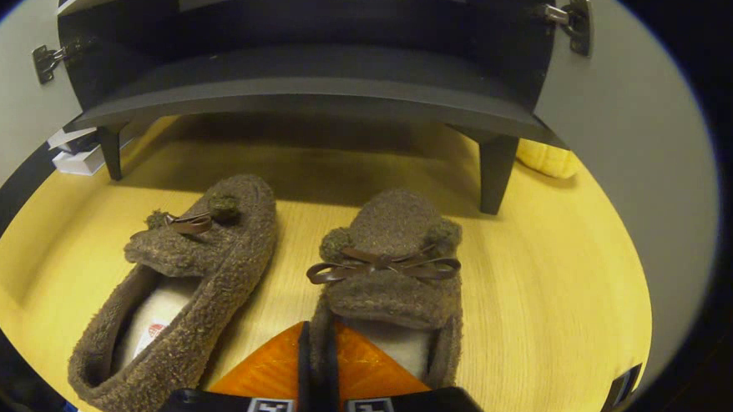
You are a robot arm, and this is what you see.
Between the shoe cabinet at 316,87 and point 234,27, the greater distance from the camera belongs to point 234,27.
